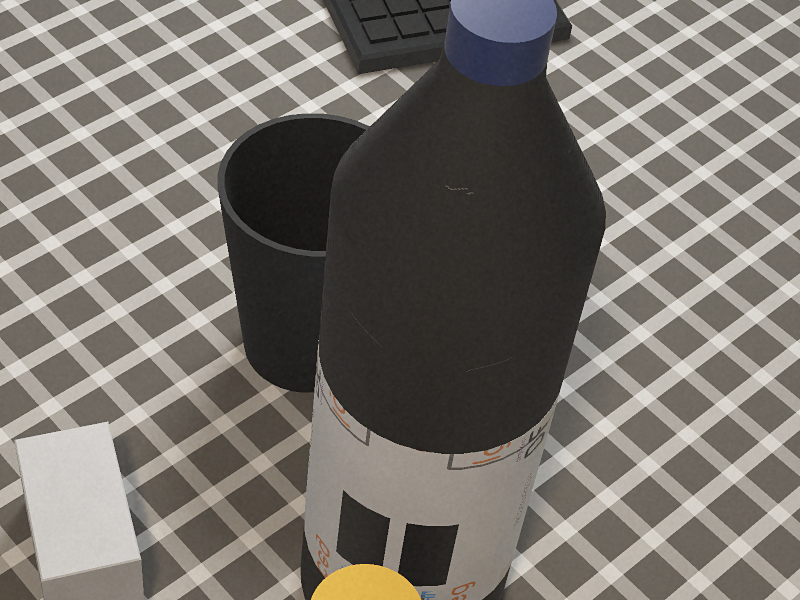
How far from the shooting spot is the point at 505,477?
55.0 centimetres

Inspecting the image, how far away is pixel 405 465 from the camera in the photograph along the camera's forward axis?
1.753ft

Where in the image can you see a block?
(79, 516)

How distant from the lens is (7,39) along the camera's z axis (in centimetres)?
86.8

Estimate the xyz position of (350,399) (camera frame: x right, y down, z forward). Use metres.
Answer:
(-0.017, 0.034, 0.527)

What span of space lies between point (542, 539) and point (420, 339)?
23.4cm

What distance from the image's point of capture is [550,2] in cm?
43.9

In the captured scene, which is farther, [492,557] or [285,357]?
[285,357]

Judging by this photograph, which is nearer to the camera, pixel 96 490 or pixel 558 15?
pixel 96 490

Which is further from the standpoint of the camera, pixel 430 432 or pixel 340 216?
pixel 430 432

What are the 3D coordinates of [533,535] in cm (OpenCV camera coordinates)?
(5.9, 10.4, 69.1)

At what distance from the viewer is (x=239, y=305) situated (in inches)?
27.76

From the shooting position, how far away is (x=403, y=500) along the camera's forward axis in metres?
0.551

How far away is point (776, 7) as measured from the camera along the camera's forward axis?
3.114ft

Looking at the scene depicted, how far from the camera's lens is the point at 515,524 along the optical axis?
59.4 cm

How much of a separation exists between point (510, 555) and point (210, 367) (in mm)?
190

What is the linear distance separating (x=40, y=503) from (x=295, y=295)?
5.33 inches

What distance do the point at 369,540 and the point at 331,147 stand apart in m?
0.201
